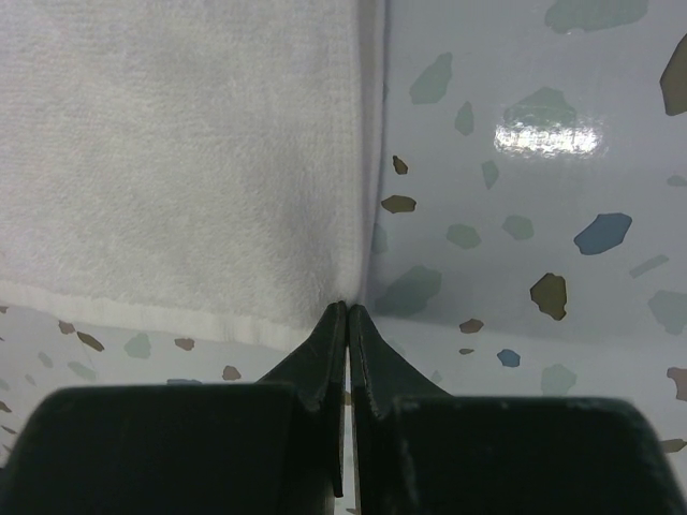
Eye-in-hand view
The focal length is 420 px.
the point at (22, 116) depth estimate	138 mm
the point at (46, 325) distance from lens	197 mm
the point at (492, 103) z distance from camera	110 mm
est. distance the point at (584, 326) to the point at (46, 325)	230 mm
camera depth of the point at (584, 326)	143 mm
